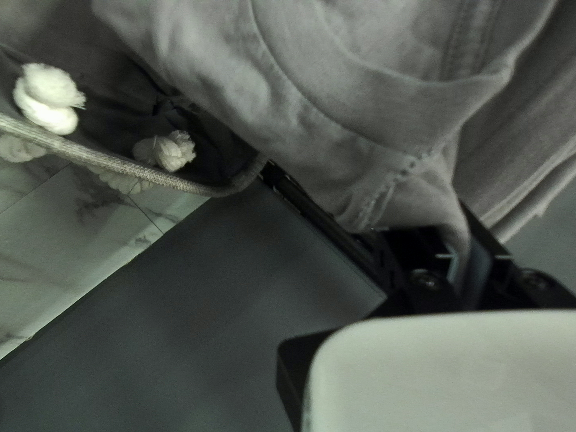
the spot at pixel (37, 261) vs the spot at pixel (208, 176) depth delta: 3.6 inches
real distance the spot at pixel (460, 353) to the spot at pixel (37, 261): 16.0 inches
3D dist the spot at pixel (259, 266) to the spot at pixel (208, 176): 8.0 inches
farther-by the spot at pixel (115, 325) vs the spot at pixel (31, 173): 5.8 inches
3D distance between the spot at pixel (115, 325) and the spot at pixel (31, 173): 8.5 inches
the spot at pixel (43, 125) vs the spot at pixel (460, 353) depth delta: 5.1 inches
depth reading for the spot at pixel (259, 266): 18.6 inches
